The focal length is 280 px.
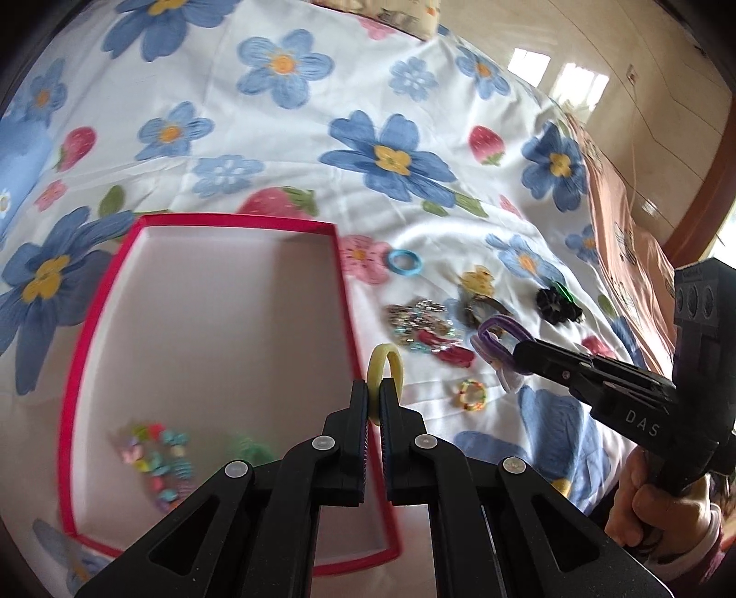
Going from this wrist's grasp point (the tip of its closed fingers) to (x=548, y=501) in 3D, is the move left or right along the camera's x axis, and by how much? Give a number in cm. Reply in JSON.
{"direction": "right", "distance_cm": 4.4}

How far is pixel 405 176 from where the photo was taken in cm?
49.5

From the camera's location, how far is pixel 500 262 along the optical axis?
38.9cm

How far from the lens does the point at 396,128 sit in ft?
1.649

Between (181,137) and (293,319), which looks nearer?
(293,319)

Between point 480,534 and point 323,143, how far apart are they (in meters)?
0.563

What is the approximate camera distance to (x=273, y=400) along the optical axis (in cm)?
18.0

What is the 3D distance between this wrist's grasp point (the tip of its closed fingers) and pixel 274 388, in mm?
90

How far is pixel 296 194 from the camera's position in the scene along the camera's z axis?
0.359m

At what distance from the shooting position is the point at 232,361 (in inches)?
7.35

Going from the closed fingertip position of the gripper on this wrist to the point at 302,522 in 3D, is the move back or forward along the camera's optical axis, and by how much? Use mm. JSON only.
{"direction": "back", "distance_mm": 81}

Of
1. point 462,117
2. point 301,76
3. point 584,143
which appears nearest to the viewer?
point 301,76

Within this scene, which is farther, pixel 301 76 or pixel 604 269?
pixel 604 269

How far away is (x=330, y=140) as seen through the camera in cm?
46.3

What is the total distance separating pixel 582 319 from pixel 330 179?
471 mm

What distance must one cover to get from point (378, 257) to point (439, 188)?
28.5cm

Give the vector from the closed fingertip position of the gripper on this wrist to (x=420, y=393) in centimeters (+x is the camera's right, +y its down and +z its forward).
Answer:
(3.8, 2.8, 8.8)

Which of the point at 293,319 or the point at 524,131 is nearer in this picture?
the point at 293,319

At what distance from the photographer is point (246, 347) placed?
0.197 m

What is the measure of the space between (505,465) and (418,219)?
1.239 feet

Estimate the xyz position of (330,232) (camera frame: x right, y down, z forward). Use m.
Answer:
(-0.044, -0.084, 0.282)

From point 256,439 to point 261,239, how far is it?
194mm

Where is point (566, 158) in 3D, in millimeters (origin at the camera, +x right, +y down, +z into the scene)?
(560, -453, 589)

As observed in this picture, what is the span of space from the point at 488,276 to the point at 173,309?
13.18 inches

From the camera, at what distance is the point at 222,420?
159 millimetres

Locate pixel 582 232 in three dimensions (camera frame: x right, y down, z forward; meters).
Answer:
(0.560, -0.220, 0.586)

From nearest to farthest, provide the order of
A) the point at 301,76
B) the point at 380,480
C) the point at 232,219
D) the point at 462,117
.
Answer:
1. the point at 380,480
2. the point at 232,219
3. the point at 301,76
4. the point at 462,117
